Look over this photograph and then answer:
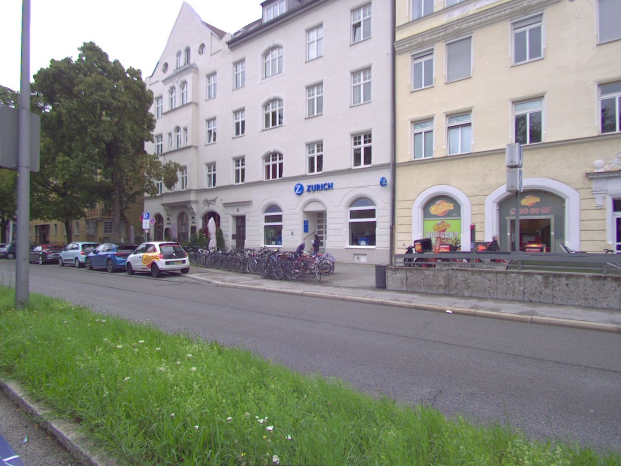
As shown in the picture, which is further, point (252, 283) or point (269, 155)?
point (269, 155)

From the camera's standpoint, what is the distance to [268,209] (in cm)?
2654

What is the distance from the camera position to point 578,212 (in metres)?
15.9

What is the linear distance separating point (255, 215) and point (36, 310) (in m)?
20.9

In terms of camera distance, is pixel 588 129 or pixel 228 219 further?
pixel 228 219

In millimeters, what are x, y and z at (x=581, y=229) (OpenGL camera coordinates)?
(10588, 146, -15878)

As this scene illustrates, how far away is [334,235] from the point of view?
22.9 metres

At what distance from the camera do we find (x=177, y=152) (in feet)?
105

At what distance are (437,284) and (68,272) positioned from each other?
66.5ft

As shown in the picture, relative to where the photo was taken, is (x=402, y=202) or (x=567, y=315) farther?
(x=402, y=202)

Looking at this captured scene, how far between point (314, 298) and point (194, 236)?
19131mm

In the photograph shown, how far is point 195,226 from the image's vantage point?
31.3 meters

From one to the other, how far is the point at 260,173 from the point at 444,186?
12.7 meters

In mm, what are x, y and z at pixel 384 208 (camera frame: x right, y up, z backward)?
(3938, 1278, -20978)

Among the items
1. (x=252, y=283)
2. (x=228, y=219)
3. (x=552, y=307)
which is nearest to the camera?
(x=552, y=307)

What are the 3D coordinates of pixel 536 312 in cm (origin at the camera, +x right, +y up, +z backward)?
(480, -164, -858)

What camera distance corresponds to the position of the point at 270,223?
26700 millimetres

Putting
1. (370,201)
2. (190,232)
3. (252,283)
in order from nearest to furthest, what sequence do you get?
(252,283), (370,201), (190,232)

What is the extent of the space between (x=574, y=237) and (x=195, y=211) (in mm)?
25100

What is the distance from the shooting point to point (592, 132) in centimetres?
1578

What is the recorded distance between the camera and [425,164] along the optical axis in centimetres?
1965

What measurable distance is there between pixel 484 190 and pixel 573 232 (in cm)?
373

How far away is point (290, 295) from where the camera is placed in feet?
38.3
